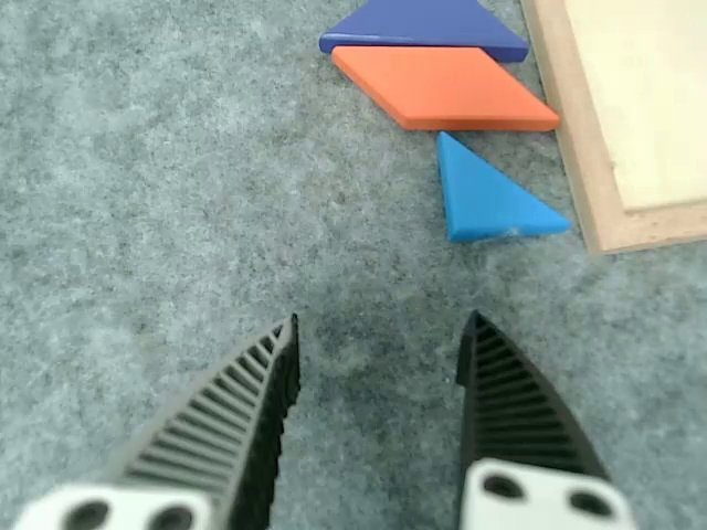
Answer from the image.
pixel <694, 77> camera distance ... 15.7 centimetres
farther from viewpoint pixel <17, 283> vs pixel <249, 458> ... pixel <17, 283>
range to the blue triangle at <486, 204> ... 14.6 centimetres
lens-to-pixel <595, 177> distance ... 14.9 centimetres
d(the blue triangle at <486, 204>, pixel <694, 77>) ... 8.1 centimetres
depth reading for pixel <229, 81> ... 16.8 centimetres
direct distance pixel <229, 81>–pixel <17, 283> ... 9.3 centimetres
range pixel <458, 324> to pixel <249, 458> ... 8.2 centimetres
